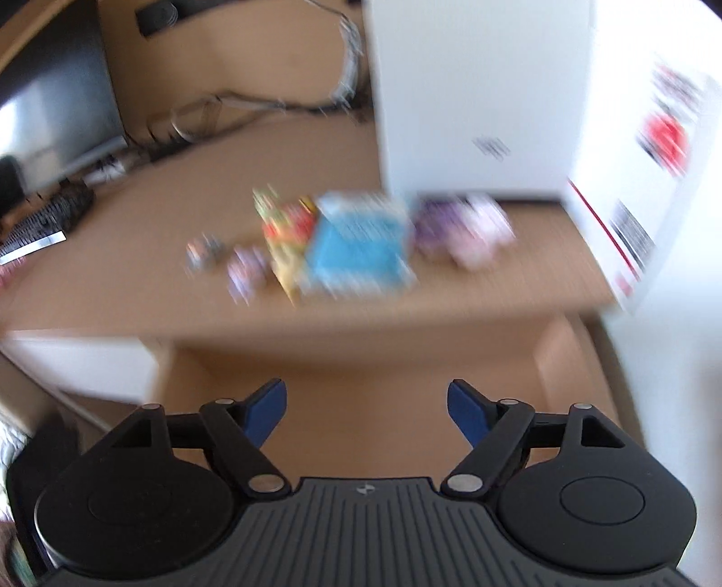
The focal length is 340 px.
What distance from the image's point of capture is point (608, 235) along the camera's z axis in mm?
259

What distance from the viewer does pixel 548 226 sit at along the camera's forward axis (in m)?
0.296

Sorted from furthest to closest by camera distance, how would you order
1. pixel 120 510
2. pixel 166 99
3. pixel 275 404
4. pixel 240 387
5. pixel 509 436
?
pixel 166 99
pixel 240 387
pixel 275 404
pixel 509 436
pixel 120 510

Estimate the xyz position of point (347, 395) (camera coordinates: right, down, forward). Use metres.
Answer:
(-0.021, 0.092, 0.346)

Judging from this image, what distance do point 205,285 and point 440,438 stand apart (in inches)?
11.06

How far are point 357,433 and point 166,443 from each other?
27.5 cm

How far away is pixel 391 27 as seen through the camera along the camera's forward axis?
0.207m

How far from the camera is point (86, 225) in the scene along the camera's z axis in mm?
495

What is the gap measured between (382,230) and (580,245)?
0.195 metres

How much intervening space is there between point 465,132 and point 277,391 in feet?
0.966

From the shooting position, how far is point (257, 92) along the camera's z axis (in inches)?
22.66

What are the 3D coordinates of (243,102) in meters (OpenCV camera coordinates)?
(-0.266, -0.439, 0.583)

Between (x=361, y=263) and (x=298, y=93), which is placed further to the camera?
(x=298, y=93)

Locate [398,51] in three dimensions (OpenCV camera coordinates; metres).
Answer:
(0.026, -0.220, 0.225)

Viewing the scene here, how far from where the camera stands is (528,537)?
40 mm

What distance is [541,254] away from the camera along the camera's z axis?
0.274 m

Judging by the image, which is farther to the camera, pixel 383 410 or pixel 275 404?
pixel 383 410

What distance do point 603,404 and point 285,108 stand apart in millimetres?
737

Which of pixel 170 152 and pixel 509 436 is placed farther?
pixel 170 152

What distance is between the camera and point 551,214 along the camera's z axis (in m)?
0.308

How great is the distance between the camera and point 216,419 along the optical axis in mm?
80

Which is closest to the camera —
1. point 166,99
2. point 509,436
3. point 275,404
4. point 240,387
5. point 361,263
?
point 509,436

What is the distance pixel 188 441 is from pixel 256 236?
301mm
